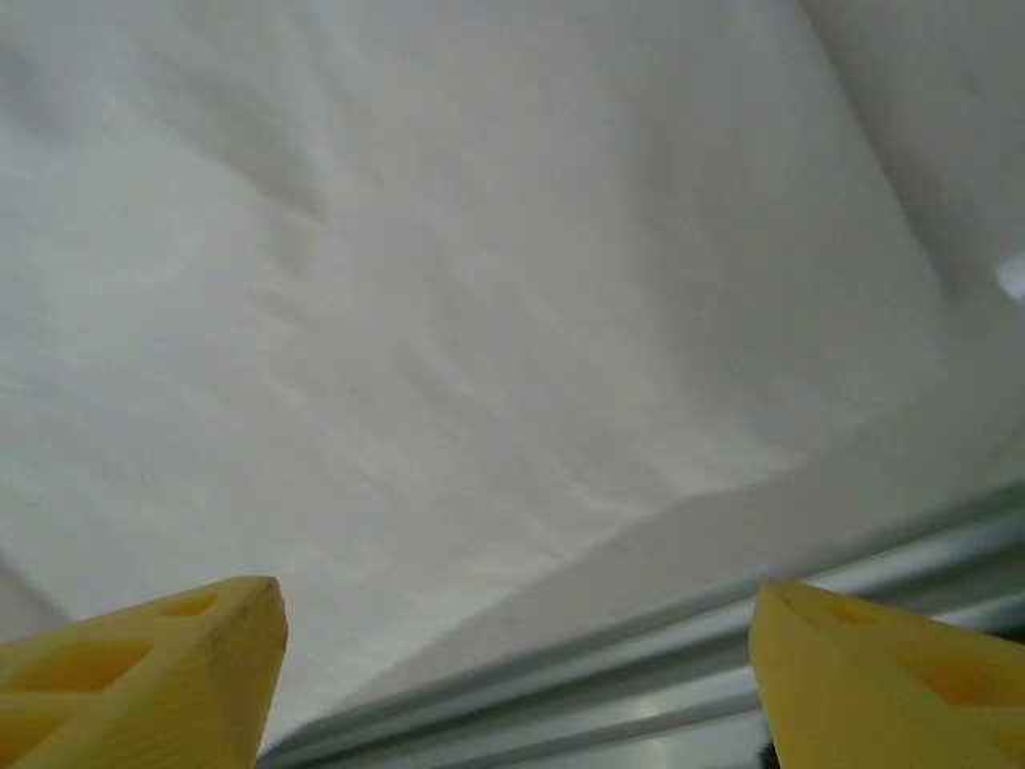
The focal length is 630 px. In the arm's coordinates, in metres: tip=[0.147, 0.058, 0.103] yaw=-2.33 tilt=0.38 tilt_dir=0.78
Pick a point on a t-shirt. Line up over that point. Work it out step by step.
T-shirt: at (481, 289)
Spot straight below the gripper: (645, 370)
Gap right in the image ≈ -0.048 m
Gap up in the image ≈ 0.018 m
Image right, in the arm's axes = (cos(yaw), sin(yaw)) = (cos(-2.33), sin(-2.33)) = (-0.688, -0.725)
Image up, in the arm's axes = (-sin(yaw), cos(yaw)) = (0.725, -0.688)
Move = gap right × image right + gap up × image up = -0.048 × (-0.688, -0.725) + 0.018 × (0.725, -0.688) = (0.046, 0.022) m
Target = tip + move = (0.147, 0.058) + (0.046, 0.022) = (0.193, 0.080) m
Distance to move = √(0.046² + 0.022²) = 0.051 m
Already lined up (within 0.02 m)? 0.051 ≥ 0.02, so no
